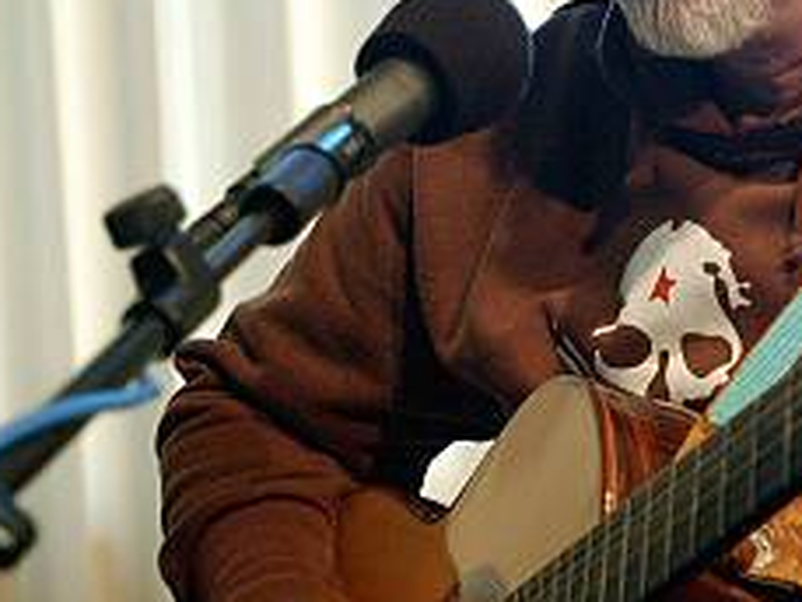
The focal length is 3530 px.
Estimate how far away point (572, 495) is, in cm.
143.8
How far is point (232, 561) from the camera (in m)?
1.633
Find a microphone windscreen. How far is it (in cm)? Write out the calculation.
Location: (457, 50)
Edge pixels: (393, 5), (520, 96)
Span in the image = √((520 - 393)² + (96 - 5)²) = 156 px
Actual span ≈ 6.0 cm
Distance from the camera = focal length · actual span / span in the image = 3530 · 6.0 / 156 = 135.8 cm
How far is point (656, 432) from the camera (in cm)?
142.7
